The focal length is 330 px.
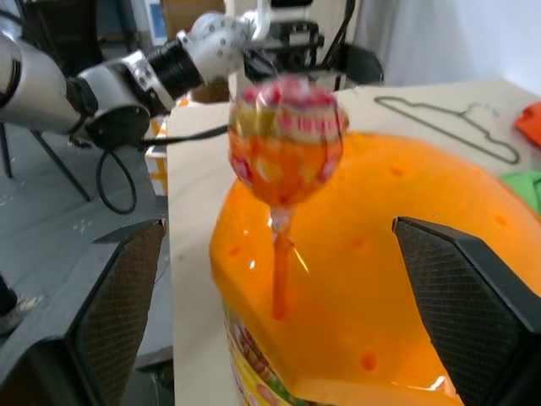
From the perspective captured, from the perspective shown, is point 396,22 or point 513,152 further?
point 396,22

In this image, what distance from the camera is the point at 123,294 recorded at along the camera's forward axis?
0.072 metres

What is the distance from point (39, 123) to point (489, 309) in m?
0.337

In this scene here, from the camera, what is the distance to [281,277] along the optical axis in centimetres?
11.0

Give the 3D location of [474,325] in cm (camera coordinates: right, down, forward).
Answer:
(4.3, 2.5, 6.6)

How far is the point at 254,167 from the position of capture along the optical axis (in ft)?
0.283

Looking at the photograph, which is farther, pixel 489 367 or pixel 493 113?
pixel 493 113

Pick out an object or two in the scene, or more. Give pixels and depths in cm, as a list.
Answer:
- lollipop [286,144]: 8.1 cm

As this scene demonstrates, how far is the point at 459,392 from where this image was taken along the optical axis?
0.236ft

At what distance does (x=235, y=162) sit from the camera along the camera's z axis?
9.1 cm

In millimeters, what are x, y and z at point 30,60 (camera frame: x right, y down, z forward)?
(-186, -114, 263)

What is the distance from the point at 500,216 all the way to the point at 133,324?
127mm

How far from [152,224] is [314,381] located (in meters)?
0.069

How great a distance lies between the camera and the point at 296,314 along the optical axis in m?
0.111

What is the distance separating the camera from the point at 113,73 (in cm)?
32.2

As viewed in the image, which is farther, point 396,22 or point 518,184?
point 396,22

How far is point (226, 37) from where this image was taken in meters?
0.326

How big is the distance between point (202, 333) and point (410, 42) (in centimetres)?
113.5
